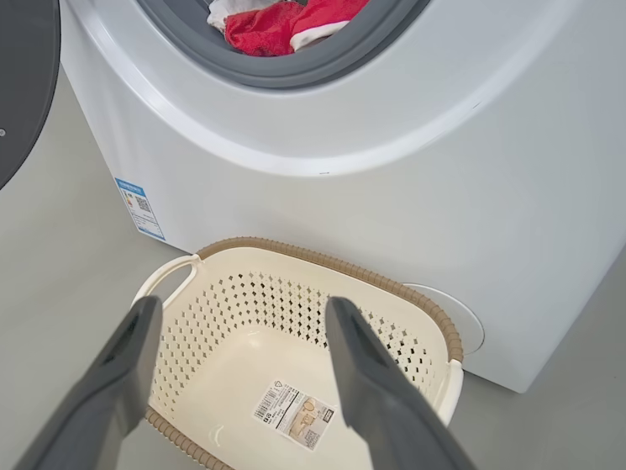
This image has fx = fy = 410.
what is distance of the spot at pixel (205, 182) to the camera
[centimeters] About 49.5cm.
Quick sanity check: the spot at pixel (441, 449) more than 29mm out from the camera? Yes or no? Yes.
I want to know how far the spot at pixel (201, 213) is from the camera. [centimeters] About 54.3cm.
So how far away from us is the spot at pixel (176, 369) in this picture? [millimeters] About 461mm.
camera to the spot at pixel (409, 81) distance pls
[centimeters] About 33.2cm.
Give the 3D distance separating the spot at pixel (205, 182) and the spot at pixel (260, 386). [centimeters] About 26.0cm.
